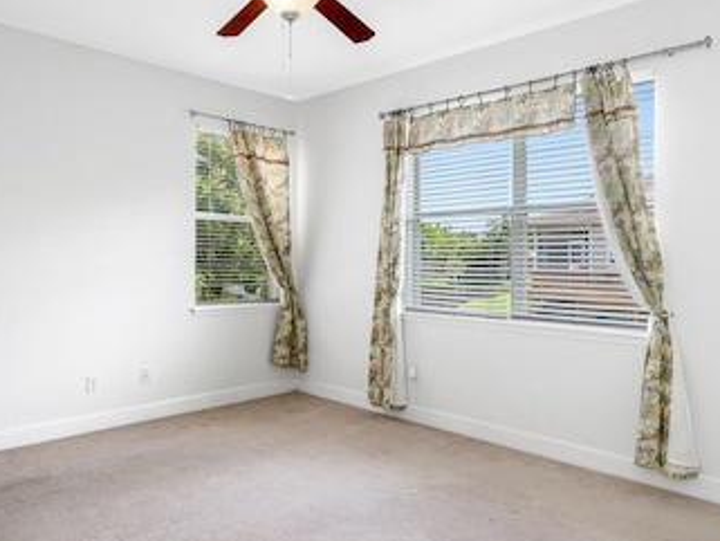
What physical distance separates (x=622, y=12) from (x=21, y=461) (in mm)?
4600

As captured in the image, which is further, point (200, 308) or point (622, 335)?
point (200, 308)

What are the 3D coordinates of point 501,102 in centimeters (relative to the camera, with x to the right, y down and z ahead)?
(97, -116, 419)

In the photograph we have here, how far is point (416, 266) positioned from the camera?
16.2ft

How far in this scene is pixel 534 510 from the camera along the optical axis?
317 cm

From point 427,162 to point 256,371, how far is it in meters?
2.39

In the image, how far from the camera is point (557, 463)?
390 centimetres

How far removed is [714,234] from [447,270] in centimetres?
188

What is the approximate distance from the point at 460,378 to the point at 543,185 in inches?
59.7

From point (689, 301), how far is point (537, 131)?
1394 millimetres

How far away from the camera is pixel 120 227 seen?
4.54m

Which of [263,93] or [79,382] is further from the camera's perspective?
[263,93]

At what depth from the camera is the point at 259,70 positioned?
15.9 ft

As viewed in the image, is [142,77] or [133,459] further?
[142,77]

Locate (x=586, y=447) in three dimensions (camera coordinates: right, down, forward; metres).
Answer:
(1.40, 1.10, 3.83)

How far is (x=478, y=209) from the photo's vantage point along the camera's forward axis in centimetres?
449

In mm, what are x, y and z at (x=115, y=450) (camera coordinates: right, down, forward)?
(-1629, 1187, 3995)

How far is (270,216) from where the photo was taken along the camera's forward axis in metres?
5.39

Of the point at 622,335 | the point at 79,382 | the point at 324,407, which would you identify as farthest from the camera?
the point at 324,407

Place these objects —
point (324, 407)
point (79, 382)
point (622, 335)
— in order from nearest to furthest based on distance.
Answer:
point (622, 335) → point (79, 382) → point (324, 407)

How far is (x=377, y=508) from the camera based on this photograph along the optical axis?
10.4 feet

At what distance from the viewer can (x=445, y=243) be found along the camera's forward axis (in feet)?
15.6

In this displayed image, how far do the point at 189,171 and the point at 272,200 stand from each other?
0.80m
